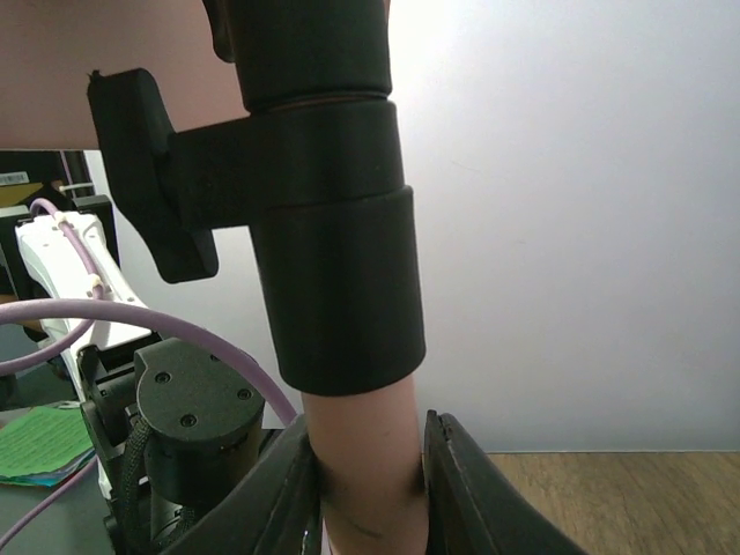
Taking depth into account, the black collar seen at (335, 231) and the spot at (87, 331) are 30cm apart.
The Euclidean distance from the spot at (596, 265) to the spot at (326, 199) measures 66cm.
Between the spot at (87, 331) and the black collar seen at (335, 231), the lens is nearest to the black collar seen at (335, 231).
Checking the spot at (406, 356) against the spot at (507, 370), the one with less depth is the spot at (406, 356).
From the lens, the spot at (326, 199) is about 6cm away.
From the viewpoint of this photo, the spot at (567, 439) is 71cm away.
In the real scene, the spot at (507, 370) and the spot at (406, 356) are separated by 67cm, point to point.
